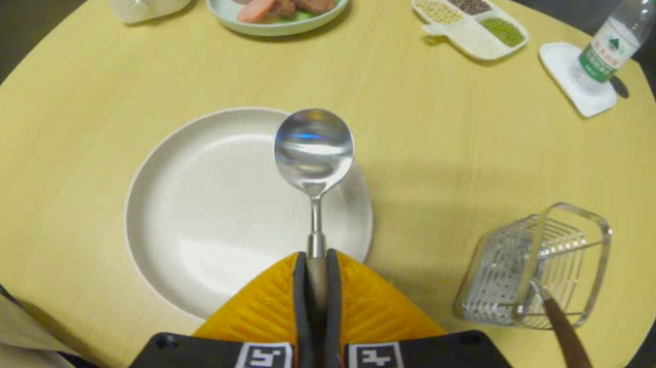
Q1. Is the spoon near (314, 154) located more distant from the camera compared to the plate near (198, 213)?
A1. no

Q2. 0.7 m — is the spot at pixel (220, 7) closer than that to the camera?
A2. yes

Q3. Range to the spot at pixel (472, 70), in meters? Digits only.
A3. 0.357

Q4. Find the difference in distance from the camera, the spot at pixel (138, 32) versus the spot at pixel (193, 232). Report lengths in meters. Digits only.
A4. 0.109

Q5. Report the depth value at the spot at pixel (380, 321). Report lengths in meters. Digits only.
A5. 0.096

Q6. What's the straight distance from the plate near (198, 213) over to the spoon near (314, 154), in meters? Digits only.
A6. 0.152

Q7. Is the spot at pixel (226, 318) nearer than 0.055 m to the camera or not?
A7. no

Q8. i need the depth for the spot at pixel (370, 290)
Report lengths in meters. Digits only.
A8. 0.118

